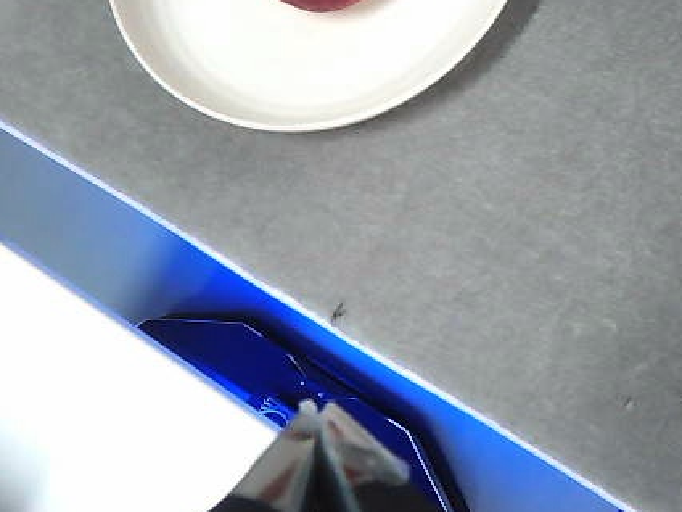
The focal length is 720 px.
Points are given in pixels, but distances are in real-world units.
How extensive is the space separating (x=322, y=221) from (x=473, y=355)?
0.305ft

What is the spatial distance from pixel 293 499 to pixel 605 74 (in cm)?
28.8

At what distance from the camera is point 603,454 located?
11.84 inches

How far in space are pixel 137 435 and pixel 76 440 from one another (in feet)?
0.103

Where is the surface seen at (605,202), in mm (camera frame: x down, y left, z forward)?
(-23, -114, 320)

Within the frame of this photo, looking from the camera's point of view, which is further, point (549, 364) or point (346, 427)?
point (549, 364)

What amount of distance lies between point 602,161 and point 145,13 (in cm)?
23.6

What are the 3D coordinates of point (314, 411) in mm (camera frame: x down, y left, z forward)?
(28, 5, 129)

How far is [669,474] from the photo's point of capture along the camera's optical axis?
11.60 inches

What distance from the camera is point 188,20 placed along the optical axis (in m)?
0.371

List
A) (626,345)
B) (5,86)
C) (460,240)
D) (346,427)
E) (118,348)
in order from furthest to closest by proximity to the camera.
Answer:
(5,86) > (118,348) > (460,240) > (626,345) > (346,427)

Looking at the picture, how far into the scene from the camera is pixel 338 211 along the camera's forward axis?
34.2cm

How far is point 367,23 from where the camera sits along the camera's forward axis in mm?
353

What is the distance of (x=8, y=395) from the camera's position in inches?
13.94

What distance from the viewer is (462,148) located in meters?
0.337

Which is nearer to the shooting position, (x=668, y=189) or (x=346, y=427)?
(x=346, y=427)

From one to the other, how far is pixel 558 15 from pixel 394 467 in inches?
11.35

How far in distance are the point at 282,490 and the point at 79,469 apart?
280 millimetres

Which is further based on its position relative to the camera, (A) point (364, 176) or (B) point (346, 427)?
(A) point (364, 176)

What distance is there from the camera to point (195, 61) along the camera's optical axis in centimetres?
36.3

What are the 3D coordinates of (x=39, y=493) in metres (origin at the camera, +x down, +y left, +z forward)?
(0.114, 0.145, 0.342)

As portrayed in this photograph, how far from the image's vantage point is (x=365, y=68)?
13.69 inches

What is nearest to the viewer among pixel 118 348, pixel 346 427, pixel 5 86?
pixel 346 427
